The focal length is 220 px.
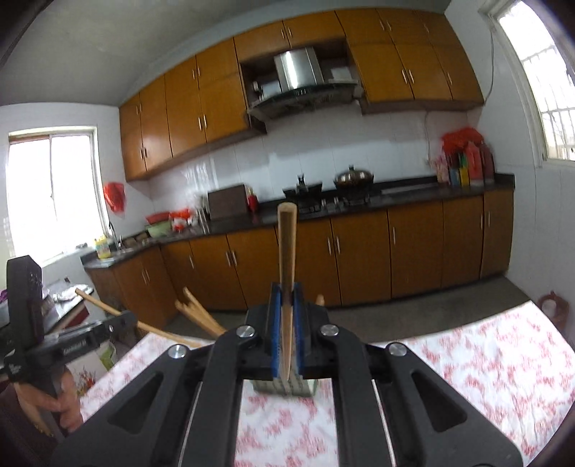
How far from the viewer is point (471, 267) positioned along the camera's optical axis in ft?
3.968

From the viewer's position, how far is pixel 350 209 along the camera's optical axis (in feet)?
4.431

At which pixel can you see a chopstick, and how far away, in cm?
(286, 258), 10.1 cm

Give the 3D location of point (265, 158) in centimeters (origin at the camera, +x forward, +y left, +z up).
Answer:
(192.1, 19.5, 69.0)

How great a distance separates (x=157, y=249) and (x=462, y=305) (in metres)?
2.508

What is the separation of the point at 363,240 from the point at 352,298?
0.445 meters

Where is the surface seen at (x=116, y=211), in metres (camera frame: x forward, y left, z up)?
(1.774, 1.751, 0.239)

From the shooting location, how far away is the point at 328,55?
4.711ft

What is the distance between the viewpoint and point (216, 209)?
6.819 feet

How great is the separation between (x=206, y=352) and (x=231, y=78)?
192.6cm

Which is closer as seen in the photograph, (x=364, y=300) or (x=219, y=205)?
(x=364, y=300)

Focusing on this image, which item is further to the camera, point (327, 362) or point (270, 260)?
point (270, 260)

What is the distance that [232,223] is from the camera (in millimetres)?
1726

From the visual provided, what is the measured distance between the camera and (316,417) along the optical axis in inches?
11.16

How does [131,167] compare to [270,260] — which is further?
[131,167]

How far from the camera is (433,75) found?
1068mm

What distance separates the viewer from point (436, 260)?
1.274 metres

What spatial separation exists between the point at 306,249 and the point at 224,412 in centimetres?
143.2

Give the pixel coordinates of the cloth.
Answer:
[467,359]
